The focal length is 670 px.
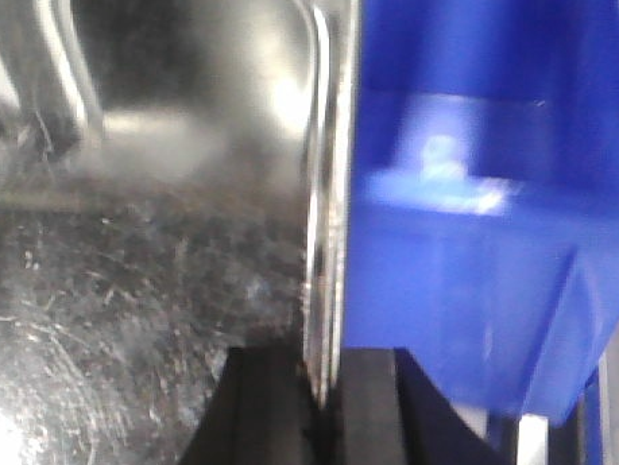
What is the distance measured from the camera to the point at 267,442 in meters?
0.096

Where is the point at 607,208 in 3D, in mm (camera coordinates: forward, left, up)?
(248, -110, 9)

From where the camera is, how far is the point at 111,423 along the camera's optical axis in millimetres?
147

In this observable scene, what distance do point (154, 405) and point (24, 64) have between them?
0.130 metres

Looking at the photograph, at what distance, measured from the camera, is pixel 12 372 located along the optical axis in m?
0.155

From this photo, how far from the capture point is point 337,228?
133 mm

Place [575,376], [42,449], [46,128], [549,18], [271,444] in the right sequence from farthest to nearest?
[549,18] → [575,376] → [46,128] → [42,449] → [271,444]

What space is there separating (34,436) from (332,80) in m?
0.121

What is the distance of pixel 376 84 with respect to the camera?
1.983ft

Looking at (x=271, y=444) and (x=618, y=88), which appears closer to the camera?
(x=271, y=444)

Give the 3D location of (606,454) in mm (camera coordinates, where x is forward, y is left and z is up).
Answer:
(345, -151, -113)

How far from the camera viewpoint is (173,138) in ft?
0.626

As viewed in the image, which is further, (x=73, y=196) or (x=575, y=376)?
(x=575, y=376)

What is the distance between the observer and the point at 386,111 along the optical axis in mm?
592

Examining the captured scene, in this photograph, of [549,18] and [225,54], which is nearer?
[225,54]

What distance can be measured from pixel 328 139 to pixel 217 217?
36 millimetres

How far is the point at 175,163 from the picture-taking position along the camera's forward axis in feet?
0.607

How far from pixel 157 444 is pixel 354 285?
174 millimetres

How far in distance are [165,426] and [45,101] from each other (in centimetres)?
11.6

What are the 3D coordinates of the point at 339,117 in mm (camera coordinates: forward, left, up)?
(151, -7, 26)

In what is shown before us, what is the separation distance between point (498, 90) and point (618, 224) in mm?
364

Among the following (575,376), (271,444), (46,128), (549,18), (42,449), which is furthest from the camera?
(549,18)

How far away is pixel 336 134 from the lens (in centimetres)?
15.0
